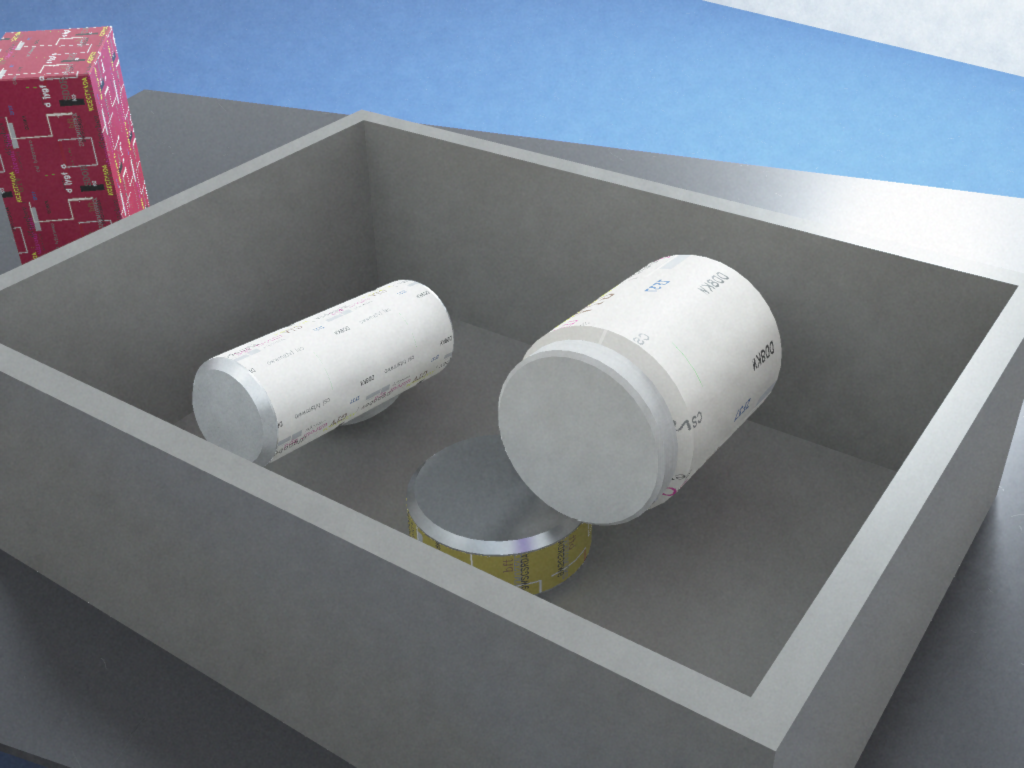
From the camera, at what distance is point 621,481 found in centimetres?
45.5

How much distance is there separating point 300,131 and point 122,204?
31.0 cm

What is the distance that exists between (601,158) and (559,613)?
0.644 metres

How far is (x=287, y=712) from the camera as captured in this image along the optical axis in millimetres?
448

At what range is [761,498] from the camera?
560 millimetres

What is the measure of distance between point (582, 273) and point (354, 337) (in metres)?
0.156

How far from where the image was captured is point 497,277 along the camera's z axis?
0.672 m

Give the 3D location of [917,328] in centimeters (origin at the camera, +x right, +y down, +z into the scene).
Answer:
(19.0, -2.6, 53.2)

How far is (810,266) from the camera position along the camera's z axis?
549mm

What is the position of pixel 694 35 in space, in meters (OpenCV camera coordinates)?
(0.533, -1.017, 3.322)

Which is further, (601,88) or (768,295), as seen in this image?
(601,88)

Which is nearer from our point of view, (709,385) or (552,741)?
(552,741)

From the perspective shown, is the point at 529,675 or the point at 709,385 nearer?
the point at 529,675

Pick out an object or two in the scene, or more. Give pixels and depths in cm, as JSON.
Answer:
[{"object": "box", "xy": [65, 138], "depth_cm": 66.5}]

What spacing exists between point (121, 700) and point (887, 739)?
0.306 metres

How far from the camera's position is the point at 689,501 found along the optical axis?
0.559m

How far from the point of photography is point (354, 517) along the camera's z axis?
373 mm

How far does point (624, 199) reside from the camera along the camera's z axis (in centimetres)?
59.3
